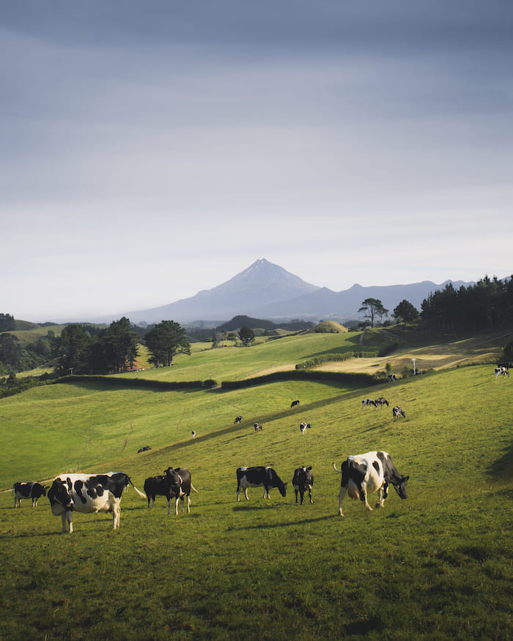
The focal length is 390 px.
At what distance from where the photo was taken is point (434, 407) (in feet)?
113

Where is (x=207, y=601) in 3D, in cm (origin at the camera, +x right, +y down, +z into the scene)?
(-127, 733, 1012)

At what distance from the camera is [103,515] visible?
19.6 meters

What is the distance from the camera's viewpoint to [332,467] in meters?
24.8

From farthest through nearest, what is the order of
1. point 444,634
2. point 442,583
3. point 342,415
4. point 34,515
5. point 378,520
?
point 342,415, point 34,515, point 378,520, point 442,583, point 444,634

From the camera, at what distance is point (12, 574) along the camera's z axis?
1291 cm

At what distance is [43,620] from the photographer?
10.1 m

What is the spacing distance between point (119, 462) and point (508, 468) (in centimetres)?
3667

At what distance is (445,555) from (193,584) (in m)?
7.11

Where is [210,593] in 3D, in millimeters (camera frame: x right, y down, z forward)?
(-1238, 7390, 10477)

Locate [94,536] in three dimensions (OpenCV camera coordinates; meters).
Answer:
(-6.67, 8.88, 15.92)

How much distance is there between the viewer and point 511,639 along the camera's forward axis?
24.9ft

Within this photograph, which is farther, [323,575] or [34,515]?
[34,515]

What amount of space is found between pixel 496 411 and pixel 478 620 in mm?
23725

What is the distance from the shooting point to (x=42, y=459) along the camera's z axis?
162 ft

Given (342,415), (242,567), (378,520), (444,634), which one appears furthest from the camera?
(342,415)

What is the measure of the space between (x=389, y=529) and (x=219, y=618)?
6554 mm

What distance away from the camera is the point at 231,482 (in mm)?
24875

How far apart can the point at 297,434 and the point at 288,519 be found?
21.7 m

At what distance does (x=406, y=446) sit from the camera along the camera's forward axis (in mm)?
25531

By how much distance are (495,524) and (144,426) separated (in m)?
56.7

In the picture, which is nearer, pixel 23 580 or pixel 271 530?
pixel 23 580

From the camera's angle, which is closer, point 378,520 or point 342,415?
point 378,520
